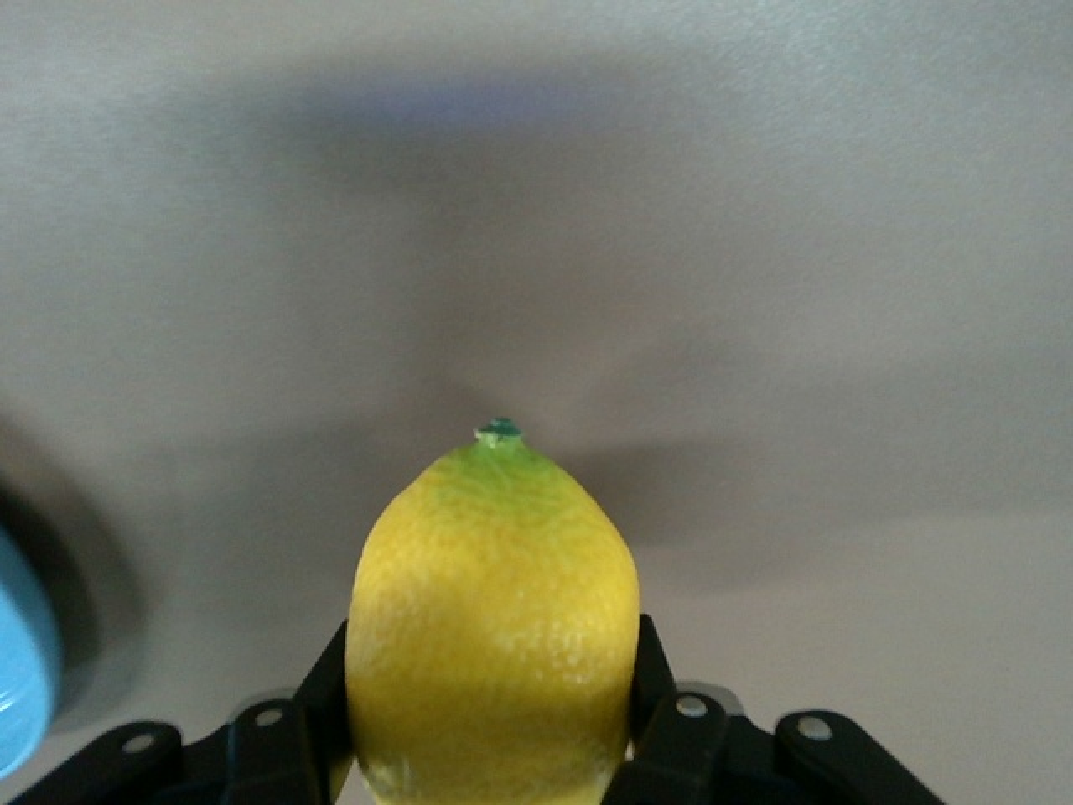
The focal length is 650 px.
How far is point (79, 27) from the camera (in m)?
0.16
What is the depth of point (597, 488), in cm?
20.1
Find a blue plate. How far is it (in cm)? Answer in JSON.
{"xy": [31, 658], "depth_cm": 23.1}
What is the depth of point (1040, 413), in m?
0.18
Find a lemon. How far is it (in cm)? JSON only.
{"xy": [497, 599], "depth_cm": 12.0}
